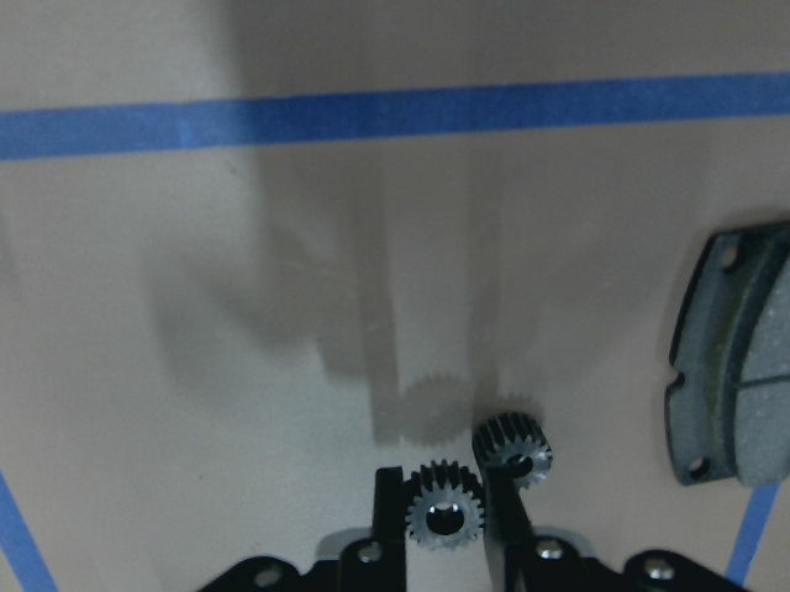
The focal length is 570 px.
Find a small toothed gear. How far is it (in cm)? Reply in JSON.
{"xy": [446, 517], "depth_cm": 15.6}
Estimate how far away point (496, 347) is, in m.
0.159
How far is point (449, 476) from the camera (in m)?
0.155
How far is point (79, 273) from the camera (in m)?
0.135
